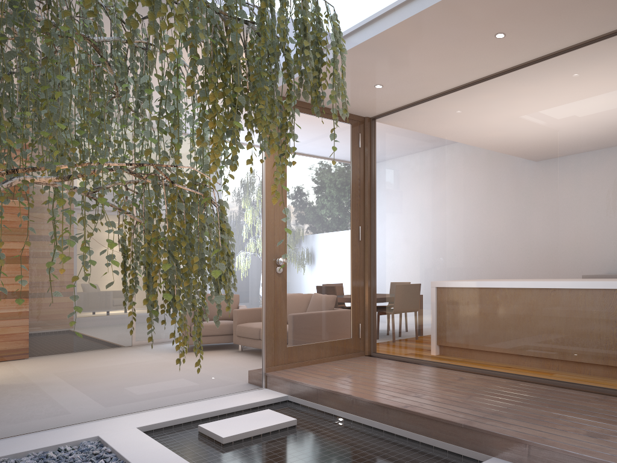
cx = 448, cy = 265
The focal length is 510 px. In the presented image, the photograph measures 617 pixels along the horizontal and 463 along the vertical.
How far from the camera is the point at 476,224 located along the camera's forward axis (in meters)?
4.28

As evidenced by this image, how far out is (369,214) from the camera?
17.2 ft

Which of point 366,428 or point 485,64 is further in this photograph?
point 485,64

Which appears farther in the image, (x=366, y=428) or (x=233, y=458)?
(x=366, y=428)

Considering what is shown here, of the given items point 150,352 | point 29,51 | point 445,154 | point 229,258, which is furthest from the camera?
point 445,154

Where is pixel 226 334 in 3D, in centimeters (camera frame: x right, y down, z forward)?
(-185, 57, 420)

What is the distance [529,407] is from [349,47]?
9.14 ft

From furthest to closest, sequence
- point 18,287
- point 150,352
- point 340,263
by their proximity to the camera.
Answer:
1. point 340,263
2. point 150,352
3. point 18,287

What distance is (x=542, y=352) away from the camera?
12.5 feet

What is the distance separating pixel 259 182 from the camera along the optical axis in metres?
4.42

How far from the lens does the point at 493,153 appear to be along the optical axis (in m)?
4.16

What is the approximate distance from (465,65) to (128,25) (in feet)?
10.2

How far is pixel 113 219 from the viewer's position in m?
3.62

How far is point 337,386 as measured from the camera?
385cm

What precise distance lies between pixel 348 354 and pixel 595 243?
8.96 ft

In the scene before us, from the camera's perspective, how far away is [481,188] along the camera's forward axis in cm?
425

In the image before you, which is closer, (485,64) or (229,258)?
(229,258)

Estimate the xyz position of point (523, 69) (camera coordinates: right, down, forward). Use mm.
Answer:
(534, -1534, 3952)

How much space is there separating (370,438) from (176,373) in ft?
5.87

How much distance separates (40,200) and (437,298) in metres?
2.97

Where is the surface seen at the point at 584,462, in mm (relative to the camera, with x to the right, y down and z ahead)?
(633, 907, 2335)

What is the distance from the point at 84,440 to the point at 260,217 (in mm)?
2057

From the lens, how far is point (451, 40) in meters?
3.52
